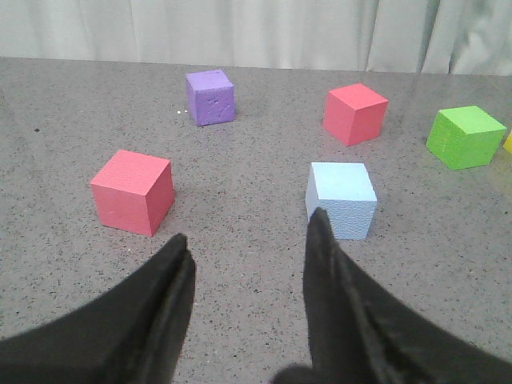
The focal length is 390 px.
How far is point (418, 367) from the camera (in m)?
0.062
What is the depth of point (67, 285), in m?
0.373
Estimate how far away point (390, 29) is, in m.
0.715
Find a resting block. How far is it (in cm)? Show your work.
Pixel: (465, 138)
Edge pixels: (434, 122), (494, 153)
Span in the image = √((494 − 434)² + (153 − 122)²) = 68 px
Real span ≈ 8.7 cm
Distance = focal length × real span / span in the image = 390 × 8.7 / 68 = 49.9 cm
